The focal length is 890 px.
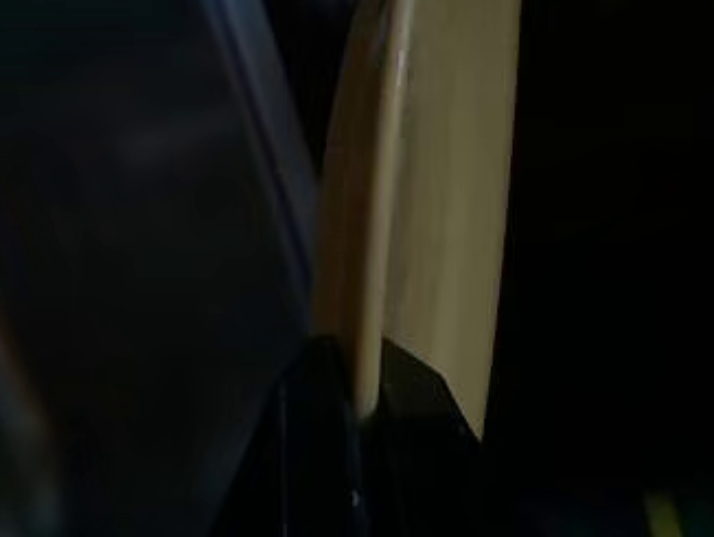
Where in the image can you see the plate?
[439, 134]

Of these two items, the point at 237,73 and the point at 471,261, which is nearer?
the point at 471,261

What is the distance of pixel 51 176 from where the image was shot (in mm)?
406

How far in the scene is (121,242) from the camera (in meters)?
0.410

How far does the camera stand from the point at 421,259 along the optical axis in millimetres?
203

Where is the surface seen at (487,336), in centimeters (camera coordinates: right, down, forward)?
(3.6, 1.9, 25.6)

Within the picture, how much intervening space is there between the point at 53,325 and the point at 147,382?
0.182ft

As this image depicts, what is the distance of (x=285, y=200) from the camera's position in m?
0.391

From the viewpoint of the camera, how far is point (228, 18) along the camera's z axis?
0.370 m

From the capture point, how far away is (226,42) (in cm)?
37.2

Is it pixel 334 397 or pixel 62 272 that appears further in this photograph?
pixel 62 272

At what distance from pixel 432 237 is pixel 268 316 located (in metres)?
0.210

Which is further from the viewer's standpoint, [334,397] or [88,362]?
[88,362]

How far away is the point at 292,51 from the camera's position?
380 mm

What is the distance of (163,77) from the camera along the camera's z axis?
380mm

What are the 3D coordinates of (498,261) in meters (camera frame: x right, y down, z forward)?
(0.039, -0.002, 0.253)

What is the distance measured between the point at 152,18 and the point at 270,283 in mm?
128

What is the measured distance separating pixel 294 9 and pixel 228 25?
0.031 metres
